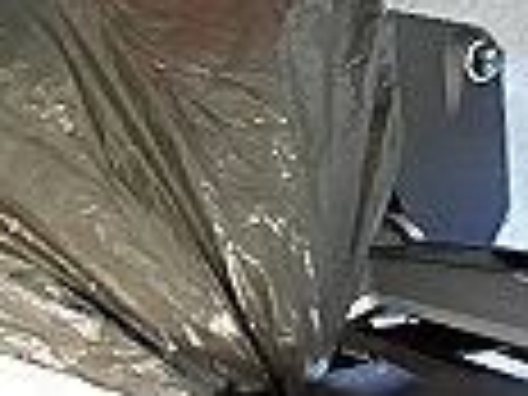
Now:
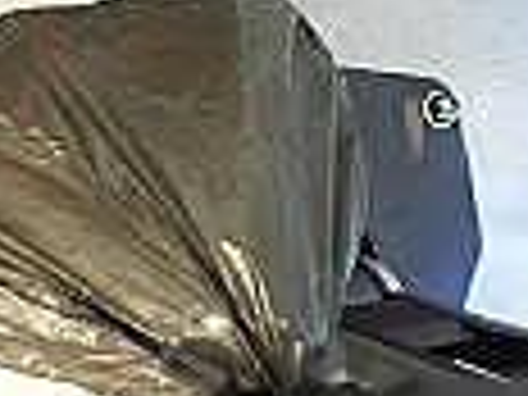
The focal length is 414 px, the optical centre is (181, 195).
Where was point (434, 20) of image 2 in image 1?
hidden
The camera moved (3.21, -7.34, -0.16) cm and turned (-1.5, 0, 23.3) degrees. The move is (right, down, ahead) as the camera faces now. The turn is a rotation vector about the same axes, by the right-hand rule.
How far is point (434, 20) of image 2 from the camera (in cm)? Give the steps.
Match in image 1: hidden, so can't triangulate
Depth: about 102.7 cm
